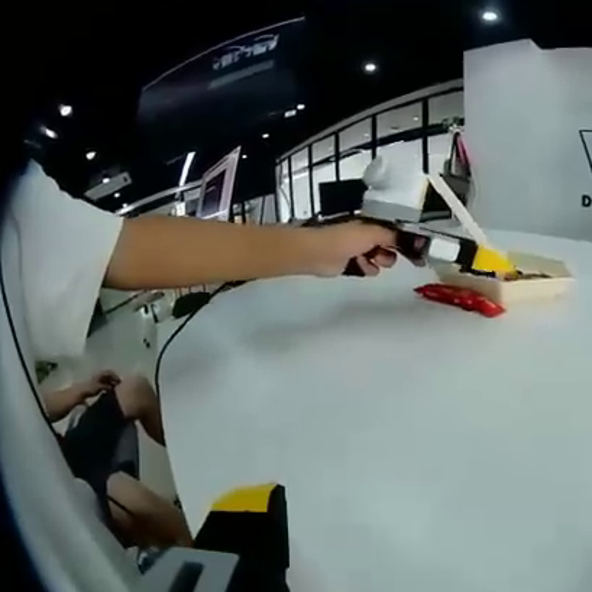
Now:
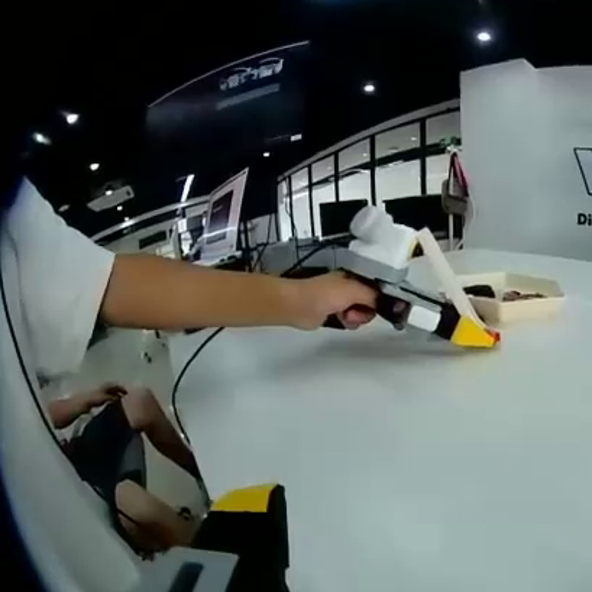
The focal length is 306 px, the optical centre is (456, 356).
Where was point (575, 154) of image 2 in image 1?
[581, 136]
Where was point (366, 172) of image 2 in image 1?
[368, 152]
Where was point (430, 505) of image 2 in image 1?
[419, 521]
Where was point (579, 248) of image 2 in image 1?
[583, 230]
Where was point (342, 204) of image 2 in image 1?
[342, 184]
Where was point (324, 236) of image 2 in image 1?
[324, 216]
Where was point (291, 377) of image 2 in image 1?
[274, 363]
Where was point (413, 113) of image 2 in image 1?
[415, 93]
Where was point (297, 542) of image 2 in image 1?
hidden
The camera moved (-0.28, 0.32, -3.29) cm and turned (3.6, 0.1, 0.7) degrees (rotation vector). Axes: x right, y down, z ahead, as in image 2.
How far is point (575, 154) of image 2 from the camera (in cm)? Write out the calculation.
Match in image 1: (581, 136)
Lens distortion: too large to triangulate
Estimated depth ≈ 213.1 cm
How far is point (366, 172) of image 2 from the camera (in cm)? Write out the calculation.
Match in image 1: (368, 152)
Lens distortion: too large to triangulate
Estimated depth ≈ 373.5 cm
